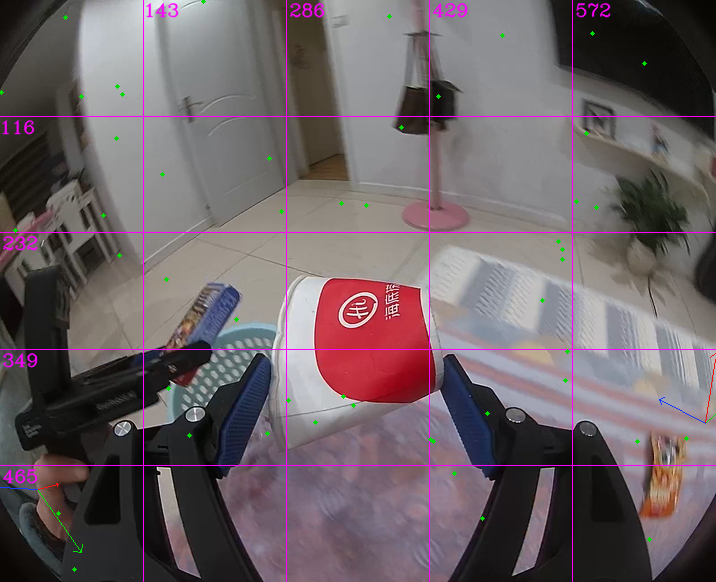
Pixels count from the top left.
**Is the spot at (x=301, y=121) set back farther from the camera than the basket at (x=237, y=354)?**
Yes

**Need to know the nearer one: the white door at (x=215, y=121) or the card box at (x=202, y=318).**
card box

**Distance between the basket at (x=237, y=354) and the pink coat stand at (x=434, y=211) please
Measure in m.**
1.29

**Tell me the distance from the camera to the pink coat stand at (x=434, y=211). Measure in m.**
1.45

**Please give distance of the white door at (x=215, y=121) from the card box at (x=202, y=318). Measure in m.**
2.02

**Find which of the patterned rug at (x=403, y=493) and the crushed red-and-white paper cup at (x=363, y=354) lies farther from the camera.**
patterned rug

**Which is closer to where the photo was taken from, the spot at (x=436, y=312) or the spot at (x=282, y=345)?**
spot at (x=282, y=345)

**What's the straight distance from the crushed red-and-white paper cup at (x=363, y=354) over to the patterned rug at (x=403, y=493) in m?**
0.19

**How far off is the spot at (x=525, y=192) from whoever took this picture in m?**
1.27

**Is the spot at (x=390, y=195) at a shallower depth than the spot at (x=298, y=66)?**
Yes

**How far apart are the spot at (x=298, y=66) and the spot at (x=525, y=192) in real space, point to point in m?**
2.58

